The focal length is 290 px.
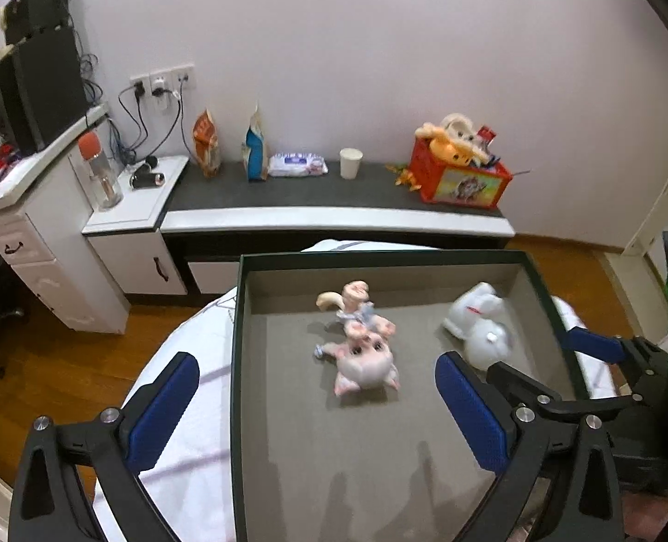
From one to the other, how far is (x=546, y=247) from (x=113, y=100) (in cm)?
243.5

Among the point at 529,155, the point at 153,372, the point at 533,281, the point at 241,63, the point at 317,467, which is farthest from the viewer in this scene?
the point at 529,155

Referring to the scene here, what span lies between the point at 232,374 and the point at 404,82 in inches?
39.43

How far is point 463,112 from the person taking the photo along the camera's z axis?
886 millimetres

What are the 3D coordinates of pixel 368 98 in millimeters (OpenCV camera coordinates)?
(126, -586, 840)

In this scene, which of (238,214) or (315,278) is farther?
(238,214)

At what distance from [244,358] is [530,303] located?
275mm

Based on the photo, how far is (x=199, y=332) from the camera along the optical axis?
0.731 ft

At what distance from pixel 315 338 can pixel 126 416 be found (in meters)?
0.177

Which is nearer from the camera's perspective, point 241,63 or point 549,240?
point 241,63

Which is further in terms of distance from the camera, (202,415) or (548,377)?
(548,377)

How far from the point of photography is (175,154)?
2.922ft

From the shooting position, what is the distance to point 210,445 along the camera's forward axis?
16.5cm

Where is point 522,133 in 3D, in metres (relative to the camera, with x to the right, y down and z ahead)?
(0.839, -0.596, 0.942)

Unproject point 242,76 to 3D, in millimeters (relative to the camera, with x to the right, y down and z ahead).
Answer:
(-282, -627, 726)

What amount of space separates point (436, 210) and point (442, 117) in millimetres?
382

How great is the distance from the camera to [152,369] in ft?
0.647

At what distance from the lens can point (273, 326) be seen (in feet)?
0.763

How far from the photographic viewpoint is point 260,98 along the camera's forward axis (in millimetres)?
797

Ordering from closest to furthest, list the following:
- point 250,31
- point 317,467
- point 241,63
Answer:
point 317,467, point 250,31, point 241,63

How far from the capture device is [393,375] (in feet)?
0.638

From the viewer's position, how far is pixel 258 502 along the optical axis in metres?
0.143

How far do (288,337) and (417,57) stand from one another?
966 millimetres
